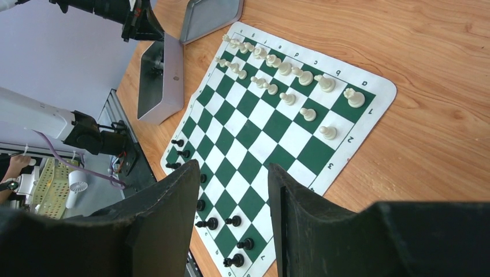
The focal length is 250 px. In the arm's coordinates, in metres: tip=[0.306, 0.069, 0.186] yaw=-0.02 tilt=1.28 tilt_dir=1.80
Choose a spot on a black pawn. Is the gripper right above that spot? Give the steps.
Black pawn: pixel (237, 262)
Where the gripper would land: (337, 189)
Error right in the picture ≈ -0.148 m
Error up in the picture ≈ -0.089 m
Picture right, in the arm's axes = (cos(yaw), sin(yaw)) = (cos(-0.02), sin(-0.02)) = (1.000, -0.020)
Picture up, in the arm's axes = (-sin(yaw), cos(yaw)) = (0.020, 1.000)
Move = error right × picture right + error up × picture up = -0.148 × (1.000, -0.020) + (-0.089) × (0.020, 1.000) = (-0.150, -0.086) m
New position = tip + move = (0.306, 0.069) + (-0.150, -0.086) = (0.156, -0.017) m
Distance to move = √((-0.150)² + (-0.086)²) = 0.173 m
Lined up (within 0.02 m)? 0.173 ≥ 0.02, so no
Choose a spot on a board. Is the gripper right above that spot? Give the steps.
Board: pixel (244, 132)
Where the gripper would land: (337, 189)
Error right in the picture ≈ -0.138 m
Error up in the picture ≈ 0.098 m
Picture right, in the arm's axes = (cos(yaw), sin(yaw)) = (cos(-0.02), sin(-0.02)) = (1.000, -0.020)
Picture up, in the arm's axes = (-sin(yaw), cos(yaw)) = (0.020, 1.000)
Move = error right × picture right + error up × picture up = -0.138 × (1.000, -0.020) + 0.098 × (0.020, 1.000) = (-0.136, 0.101) m
New position = tip + move = (0.306, 0.069) + (-0.136, 0.101) = (0.170, 0.170) m
Distance to move = √((-0.136)² + 0.101²) = 0.169 m
Lined up (within 0.02 m)? 0.169 ≥ 0.02, so no
